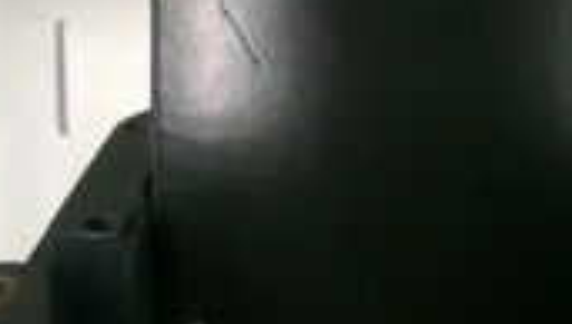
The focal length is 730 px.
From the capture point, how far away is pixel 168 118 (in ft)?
0.251

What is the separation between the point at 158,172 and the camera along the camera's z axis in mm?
78

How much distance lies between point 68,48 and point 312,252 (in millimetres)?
162

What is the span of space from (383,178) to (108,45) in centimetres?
15.8

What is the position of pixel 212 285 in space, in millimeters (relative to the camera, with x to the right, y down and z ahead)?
(-8, 13, 80)

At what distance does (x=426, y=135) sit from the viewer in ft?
0.244

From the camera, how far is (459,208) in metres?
0.076

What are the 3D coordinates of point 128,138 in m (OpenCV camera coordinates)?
(-0.021, -0.003, 0.096)

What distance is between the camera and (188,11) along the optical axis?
0.074m

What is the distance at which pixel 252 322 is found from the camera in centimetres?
8.0

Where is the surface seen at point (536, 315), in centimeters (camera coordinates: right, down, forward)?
(2.6, 1.6, 7.7)

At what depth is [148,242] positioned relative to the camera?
0.257 feet

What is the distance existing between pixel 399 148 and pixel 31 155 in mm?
175

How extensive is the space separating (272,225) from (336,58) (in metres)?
0.019

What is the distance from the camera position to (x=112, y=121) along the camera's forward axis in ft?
0.720

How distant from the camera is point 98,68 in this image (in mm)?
218

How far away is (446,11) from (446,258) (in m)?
0.026

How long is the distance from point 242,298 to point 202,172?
0.048 feet
